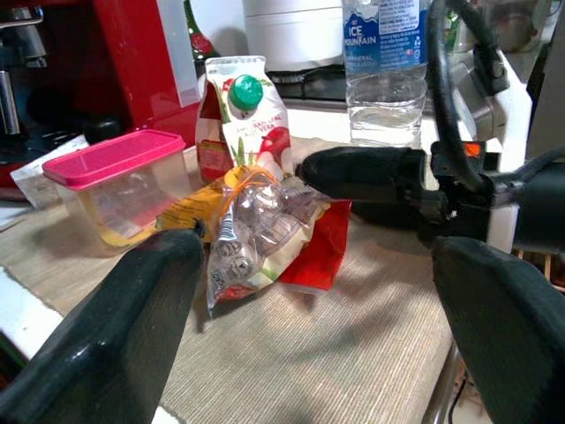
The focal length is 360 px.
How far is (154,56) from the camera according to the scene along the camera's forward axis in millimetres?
387

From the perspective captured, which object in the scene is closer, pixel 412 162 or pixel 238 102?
pixel 412 162

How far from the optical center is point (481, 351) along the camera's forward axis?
0.248 feet

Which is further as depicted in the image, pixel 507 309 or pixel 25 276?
pixel 25 276

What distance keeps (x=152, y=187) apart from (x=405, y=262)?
0.183 m

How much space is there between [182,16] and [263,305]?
0.372 metres

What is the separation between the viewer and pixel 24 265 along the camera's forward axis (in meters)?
0.255

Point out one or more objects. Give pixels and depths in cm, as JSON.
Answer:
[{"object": "bag", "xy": [252, 230], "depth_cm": 20.2}]

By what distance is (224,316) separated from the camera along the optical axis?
19.2cm

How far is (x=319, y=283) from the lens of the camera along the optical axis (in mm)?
205

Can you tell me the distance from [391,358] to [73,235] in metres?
0.252

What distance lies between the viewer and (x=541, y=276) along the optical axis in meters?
0.069

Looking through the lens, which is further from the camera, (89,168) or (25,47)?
(25,47)

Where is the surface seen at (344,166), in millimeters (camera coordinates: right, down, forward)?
(32, -25, 192)

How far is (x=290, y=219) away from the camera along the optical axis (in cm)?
20.6

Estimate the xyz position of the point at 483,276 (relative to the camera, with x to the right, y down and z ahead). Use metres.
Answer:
(0.042, 0.014, 0.075)

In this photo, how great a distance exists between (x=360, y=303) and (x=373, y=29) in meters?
0.182

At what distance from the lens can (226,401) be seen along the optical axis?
151 millimetres
